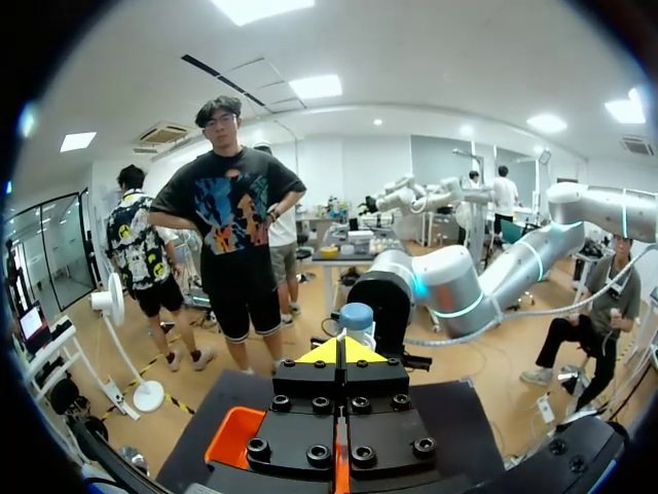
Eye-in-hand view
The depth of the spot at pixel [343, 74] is 1.885 meters.
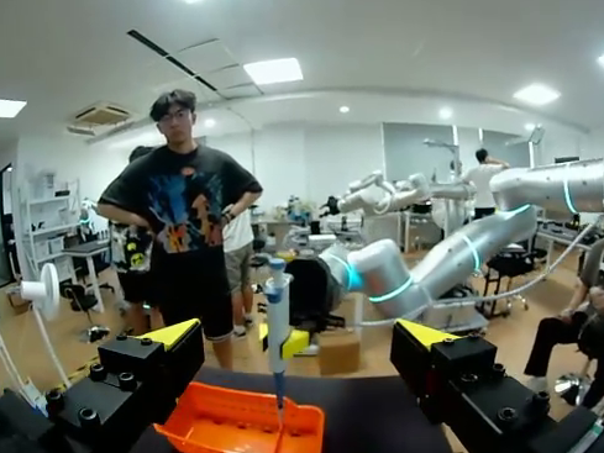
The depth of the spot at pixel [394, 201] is 1.527 meters.
